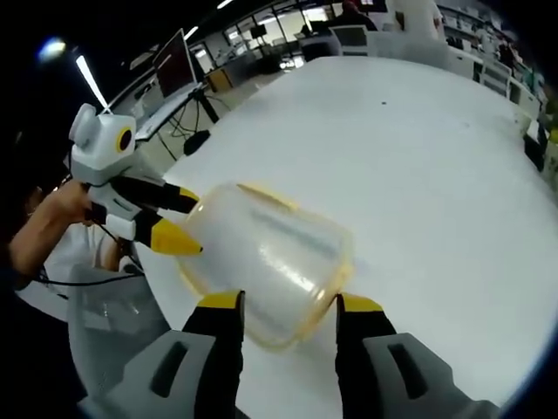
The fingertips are 0.061 meters off the tabletop.
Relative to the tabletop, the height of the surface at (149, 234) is 0.120 meters.
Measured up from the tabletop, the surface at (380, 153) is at 0.000 meters.
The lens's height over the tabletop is 0.194 meters.
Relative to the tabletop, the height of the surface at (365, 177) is 0.000 meters.
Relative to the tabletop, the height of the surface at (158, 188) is 0.115 meters.
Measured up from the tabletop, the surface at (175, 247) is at 0.098 meters.
